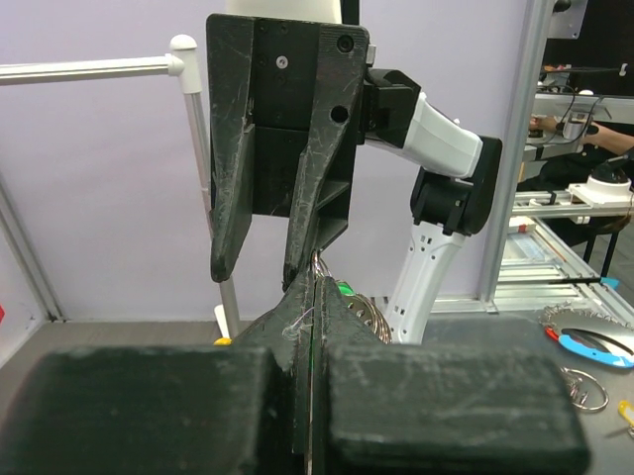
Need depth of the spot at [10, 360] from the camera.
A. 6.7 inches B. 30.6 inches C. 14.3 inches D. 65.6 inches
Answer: B
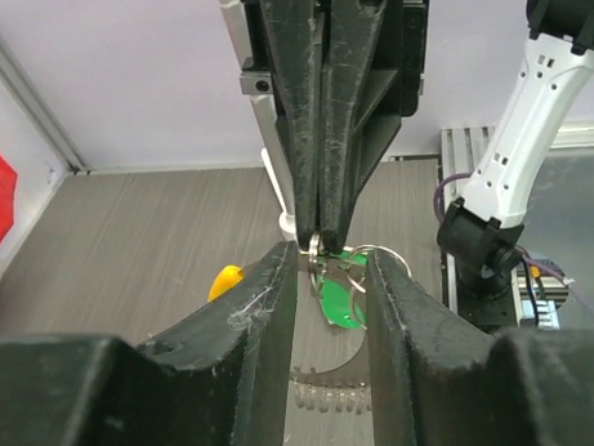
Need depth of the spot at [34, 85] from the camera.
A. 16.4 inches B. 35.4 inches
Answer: B
